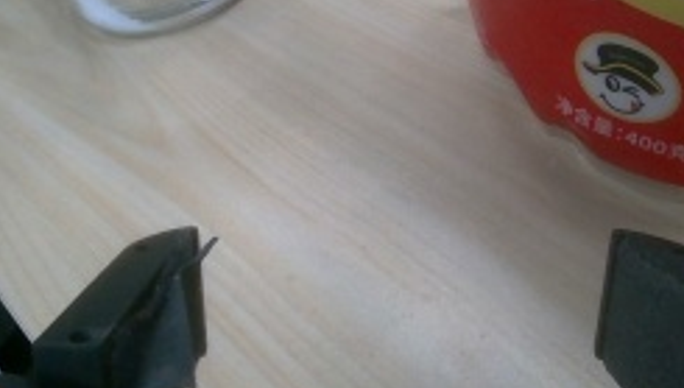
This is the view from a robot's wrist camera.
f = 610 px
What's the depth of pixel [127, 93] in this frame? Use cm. 21.1 centimeters.
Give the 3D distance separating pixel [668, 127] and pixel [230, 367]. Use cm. 11.1 centimeters.
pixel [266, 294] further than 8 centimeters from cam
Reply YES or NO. YES.
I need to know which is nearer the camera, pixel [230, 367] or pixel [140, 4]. Pixel [230, 367].
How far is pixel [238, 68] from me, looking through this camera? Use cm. 20.7 centimeters.
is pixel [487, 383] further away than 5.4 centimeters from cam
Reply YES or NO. YES.
